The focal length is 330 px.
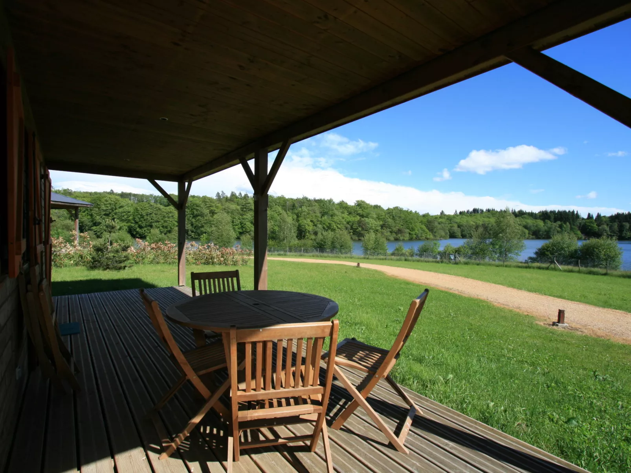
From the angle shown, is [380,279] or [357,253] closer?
[380,279]

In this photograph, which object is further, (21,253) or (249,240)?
(249,240)

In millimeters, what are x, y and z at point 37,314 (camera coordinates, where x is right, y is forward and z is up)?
(-1808, 2152, -505)

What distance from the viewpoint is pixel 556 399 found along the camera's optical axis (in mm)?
2703

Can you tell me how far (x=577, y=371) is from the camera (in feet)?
12.1

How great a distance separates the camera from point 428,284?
12000 millimetres

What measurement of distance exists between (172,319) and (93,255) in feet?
30.6

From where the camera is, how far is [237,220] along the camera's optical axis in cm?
2883

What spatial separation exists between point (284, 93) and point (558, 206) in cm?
6327

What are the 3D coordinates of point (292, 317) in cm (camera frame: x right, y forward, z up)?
(-15, 210, -52)

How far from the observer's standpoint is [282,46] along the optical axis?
1990mm

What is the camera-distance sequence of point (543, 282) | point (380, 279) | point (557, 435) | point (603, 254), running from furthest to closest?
1. point (603, 254)
2. point (543, 282)
3. point (380, 279)
4. point (557, 435)

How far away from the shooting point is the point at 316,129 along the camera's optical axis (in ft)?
10.6

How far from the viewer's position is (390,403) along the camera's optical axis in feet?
7.17

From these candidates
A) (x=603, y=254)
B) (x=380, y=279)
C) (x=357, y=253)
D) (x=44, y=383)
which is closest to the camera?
(x=44, y=383)

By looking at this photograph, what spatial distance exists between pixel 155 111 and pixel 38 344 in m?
2.20

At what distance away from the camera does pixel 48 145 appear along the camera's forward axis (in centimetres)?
468

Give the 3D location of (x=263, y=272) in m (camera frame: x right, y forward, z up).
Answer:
(-0.63, 4.02, -0.43)

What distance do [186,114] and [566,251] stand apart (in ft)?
94.7

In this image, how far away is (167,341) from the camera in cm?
159

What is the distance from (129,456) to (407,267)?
58.3 feet

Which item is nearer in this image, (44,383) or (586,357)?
(44,383)

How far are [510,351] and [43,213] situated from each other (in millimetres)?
6007
